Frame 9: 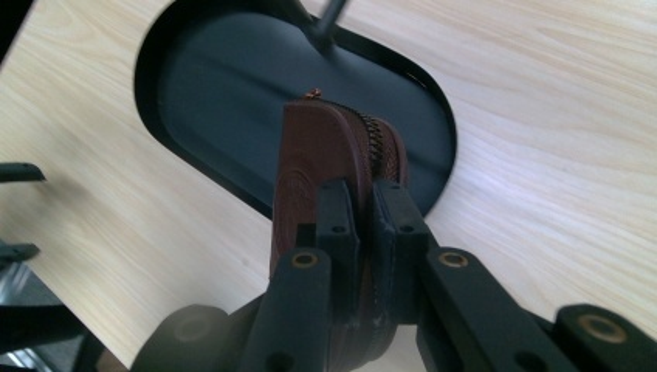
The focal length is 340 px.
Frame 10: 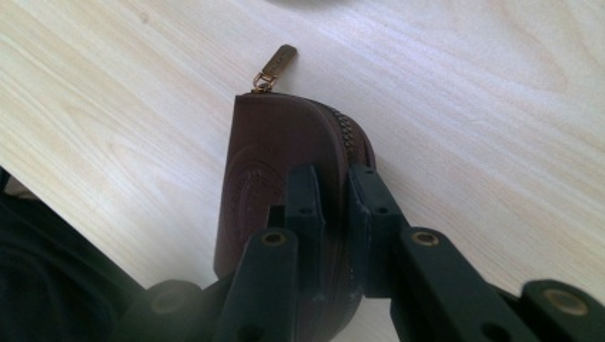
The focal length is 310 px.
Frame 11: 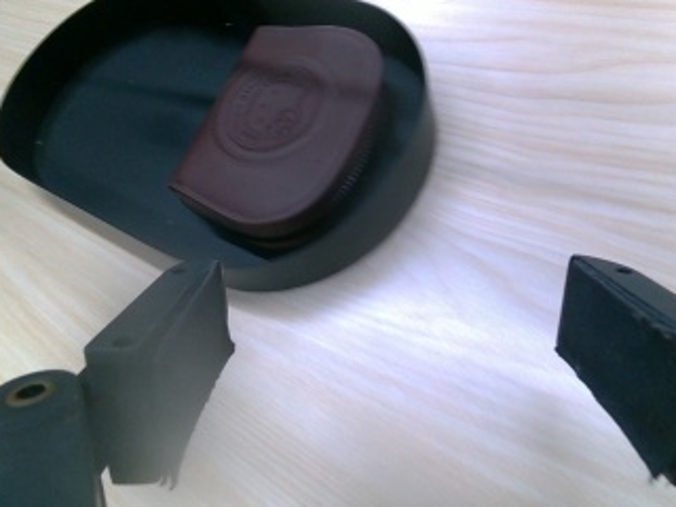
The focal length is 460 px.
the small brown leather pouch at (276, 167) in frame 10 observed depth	13.6 cm
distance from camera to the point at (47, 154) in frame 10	21.4 cm
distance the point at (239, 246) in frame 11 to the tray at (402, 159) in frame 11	8.9 cm
